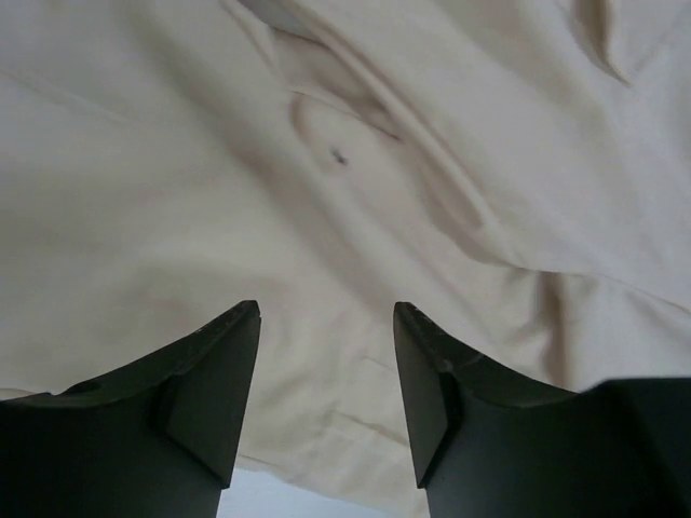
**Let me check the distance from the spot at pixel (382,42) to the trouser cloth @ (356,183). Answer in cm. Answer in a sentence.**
In the real scene, the spot at pixel (382,42) and the trouser cloth @ (356,183) are separated by 7.5 cm, point to point.

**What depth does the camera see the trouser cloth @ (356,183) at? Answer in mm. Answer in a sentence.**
Seen from the camera, the trouser cloth @ (356,183) lies at a depth of 235 mm.

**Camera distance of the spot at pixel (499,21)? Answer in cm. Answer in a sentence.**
The range from the camera to the spot at pixel (499,21) is 24.0 cm.

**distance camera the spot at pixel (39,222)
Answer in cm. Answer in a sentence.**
From where the picture was taken, the spot at pixel (39,222) is about 19.5 cm away.

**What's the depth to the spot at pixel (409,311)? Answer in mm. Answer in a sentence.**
The distance between the lens and the spot at pixel (409,311) is 133 mm.

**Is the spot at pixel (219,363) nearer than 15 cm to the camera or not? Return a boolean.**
True

